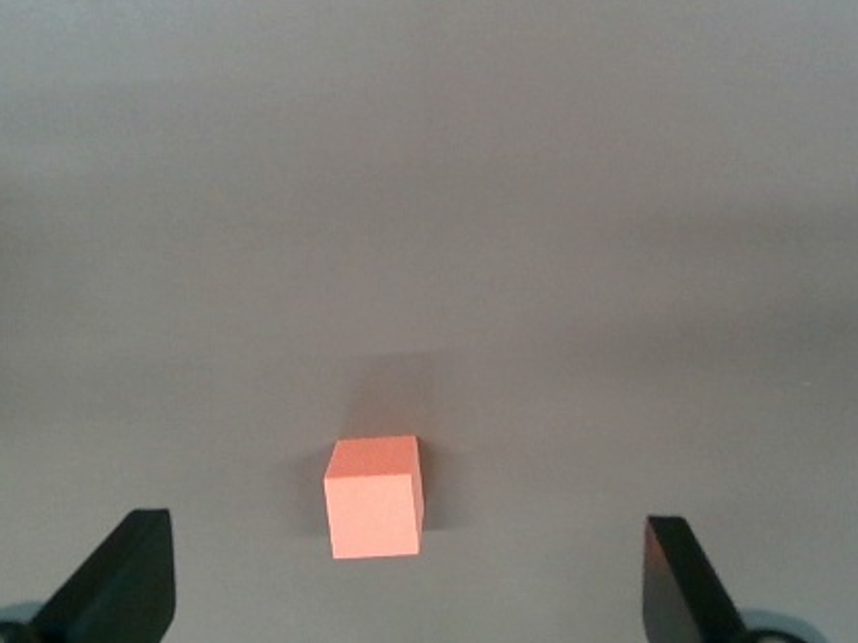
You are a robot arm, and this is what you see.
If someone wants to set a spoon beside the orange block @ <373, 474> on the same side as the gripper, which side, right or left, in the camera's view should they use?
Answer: right
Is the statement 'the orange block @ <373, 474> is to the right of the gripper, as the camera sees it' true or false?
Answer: false
